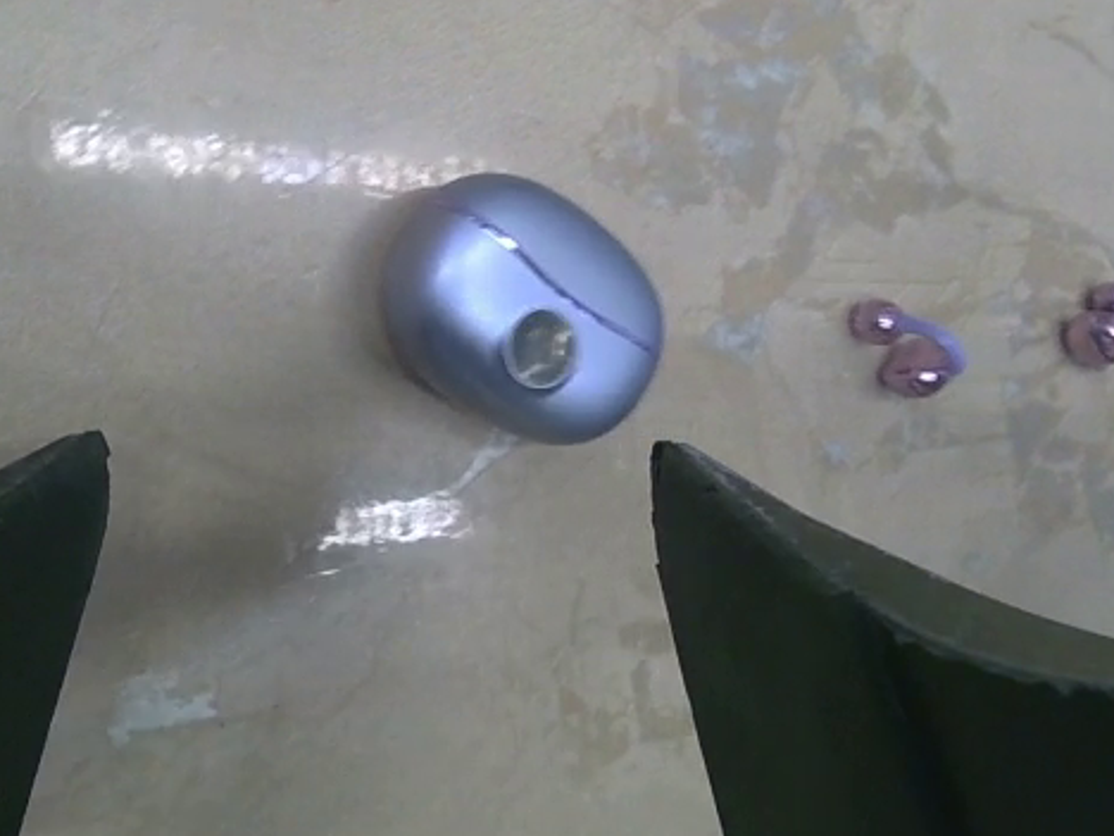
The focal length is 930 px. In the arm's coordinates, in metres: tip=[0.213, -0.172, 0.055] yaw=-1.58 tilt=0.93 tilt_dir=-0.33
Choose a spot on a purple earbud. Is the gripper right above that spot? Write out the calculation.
Purple earbud: pixel (927, 358)
Where the gripper would land: (295, 429)
Error right in the image: about 0.171 m
Error up in the image: about 0.014 m
Image right, in the arm's axes = (cos(yaw), sin(yaw)) = (cos(-1.58), sin(-1.58)) = (-0.009, -1.000)
Image up, in the arm's axes = (-sin(yaw), cos(yaw)) = (1.000, -0.009)
Move = error right * image right + error up * image up = 0.171 * (-0.009, -1.000) + 0.014 * (1.000, -0.009) = (0.012, -0.171) m
Target = tip + move = (0.213, -0.172) + (0.012, -0.171) = (0.225, -0.343) m
Distance to move = sqrt(0.012^2 + (-0.171)^2) = 0.171 m
Lined up (within 0.02 m)? 0.171 >= 0.02, so no
